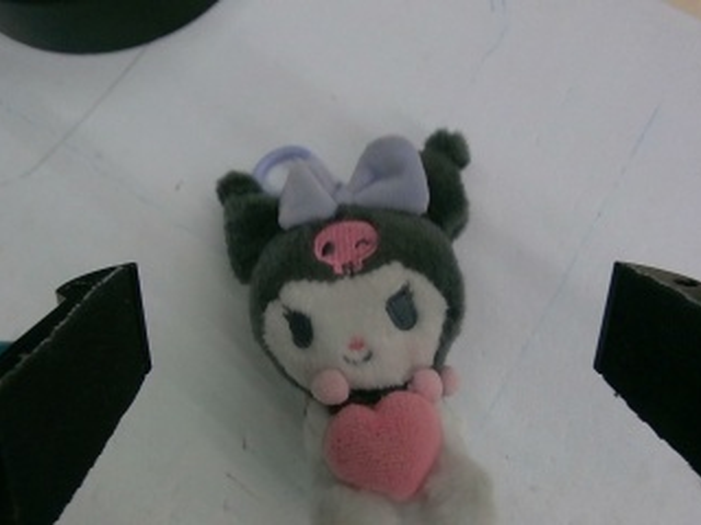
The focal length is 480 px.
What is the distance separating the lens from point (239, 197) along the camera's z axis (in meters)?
0.166

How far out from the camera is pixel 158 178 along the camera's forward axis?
0.192m

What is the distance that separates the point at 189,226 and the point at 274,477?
0.328ft

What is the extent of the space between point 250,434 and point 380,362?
6.8 centimetres

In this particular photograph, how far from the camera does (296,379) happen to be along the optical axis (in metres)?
0.136

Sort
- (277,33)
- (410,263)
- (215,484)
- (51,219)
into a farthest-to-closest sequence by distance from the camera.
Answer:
(277,33)
(51,219)
(215,484)
(410,263)

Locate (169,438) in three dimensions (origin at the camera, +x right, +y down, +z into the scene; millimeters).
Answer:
(-65, 63, 166)

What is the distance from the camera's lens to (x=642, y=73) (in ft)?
0.694

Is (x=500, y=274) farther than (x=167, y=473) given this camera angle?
Yes

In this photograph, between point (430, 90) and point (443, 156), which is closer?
point (443, 156)

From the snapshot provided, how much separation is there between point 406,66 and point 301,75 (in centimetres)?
4.6

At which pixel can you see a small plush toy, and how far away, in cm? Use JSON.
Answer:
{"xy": [353, 318], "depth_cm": 12.8}

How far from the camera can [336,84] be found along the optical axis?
0.206 metres

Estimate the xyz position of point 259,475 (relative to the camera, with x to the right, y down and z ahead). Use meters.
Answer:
(-0.032, 0.075, 0.164)

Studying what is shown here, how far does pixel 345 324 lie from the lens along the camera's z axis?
128 millimetres

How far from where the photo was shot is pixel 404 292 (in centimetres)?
12.9

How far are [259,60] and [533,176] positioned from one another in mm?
127

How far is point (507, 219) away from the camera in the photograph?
192 mm
